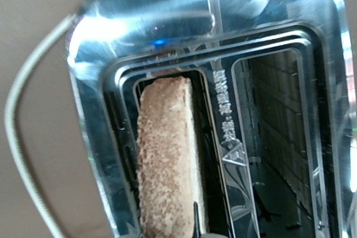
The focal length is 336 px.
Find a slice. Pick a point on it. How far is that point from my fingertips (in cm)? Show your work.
Where the fingertips would meet: at (175, 221), depth ≈ 16.4 cm
Slice: at (168, 152), depth ≈ 13.5 cm
Forward = object depth − fingertip depth = 13.5 − 16.4 = -2.9 cm
Right of the fingertips ≈ -0.1 cm
Down from the fingertips ≈ -3.9 cm
Total distance = √(forward² + right² + down²) = √((-2.9)² + (-0.1)² + (-3.9)²) = 4.9 cm
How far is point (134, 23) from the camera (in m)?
0.162
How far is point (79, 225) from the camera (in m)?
0.381
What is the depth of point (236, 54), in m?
0.172
